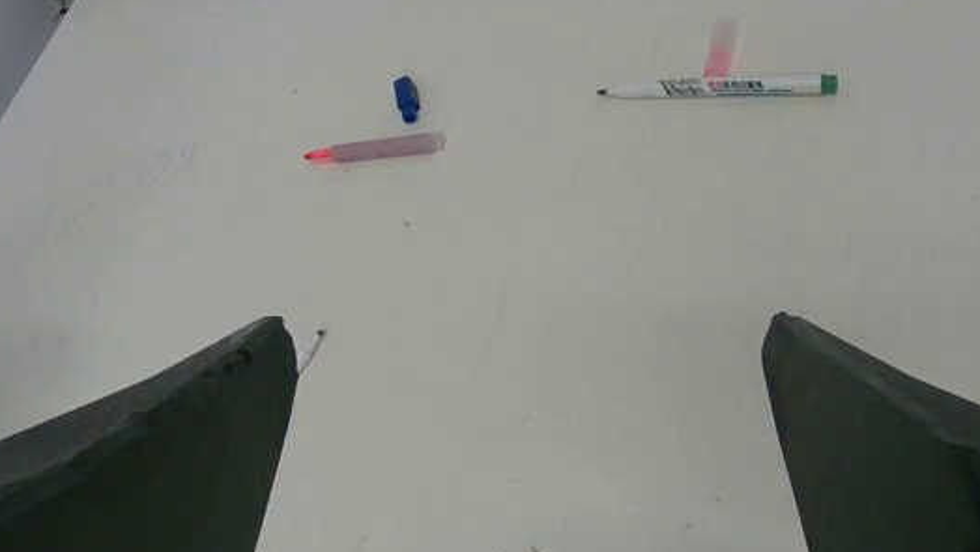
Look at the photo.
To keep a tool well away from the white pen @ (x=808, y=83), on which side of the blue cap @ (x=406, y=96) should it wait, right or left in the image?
Left
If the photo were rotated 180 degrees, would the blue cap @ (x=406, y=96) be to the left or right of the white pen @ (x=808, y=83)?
Right
